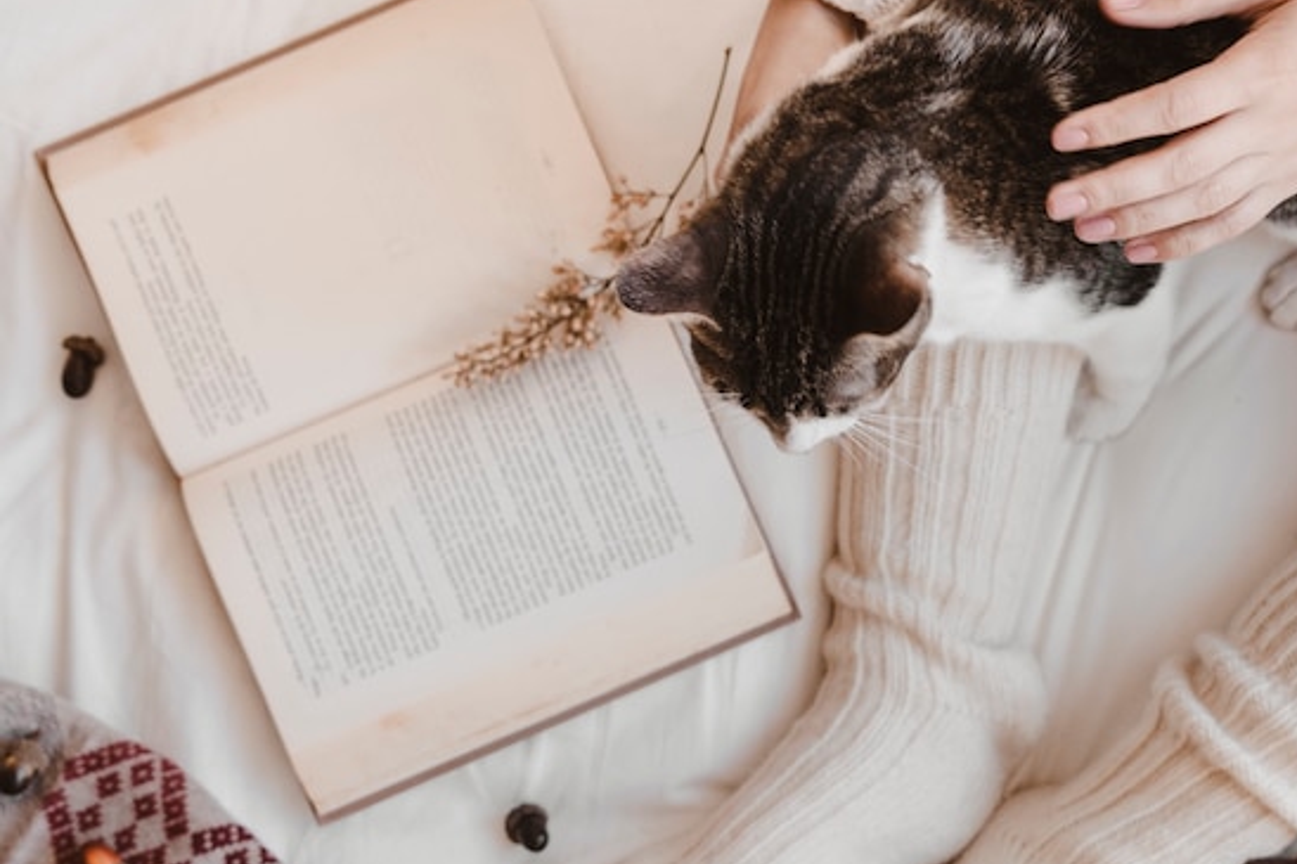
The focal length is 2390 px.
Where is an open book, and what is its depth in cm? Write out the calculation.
Pixel: (358, 410)
Edges: (266, 62), (550, 716)
Span in pixels = √((550 - 266)² + (716 - 62)²) = 713 px
Real span ≈ 30.4 cm
Depth = focal length × real span / span in pixels = 2390 × 30.4 / 713 = 101.9 cm
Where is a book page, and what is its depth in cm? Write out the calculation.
Pixel: (484, 557)
Edges: (242, 637), (734, 476)
Span in pixels = √((734 - 242)² + (637 - 476)²) = 518 px
Real span ≈ 22.1 cm
Depth = focal length × real span / span in pixels = 2390 × 22.1 / 518 = 102.0 cm
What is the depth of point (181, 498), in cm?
103.3
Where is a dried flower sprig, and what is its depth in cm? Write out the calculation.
Pixel: (583, 289)
Edges: (465, 387), (730, 50)
Span in pixels = √((730 - 465)² + (387 - 50)²) = 429 px
Real span ≈ 17.9 cm
Depth = focal length × real span / span in pixels = 2390 × 17.9 / 429 = 99.7 cm
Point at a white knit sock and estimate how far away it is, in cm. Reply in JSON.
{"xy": [876, 685], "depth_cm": 102.7}
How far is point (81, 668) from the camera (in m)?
1.03
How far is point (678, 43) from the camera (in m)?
1.05
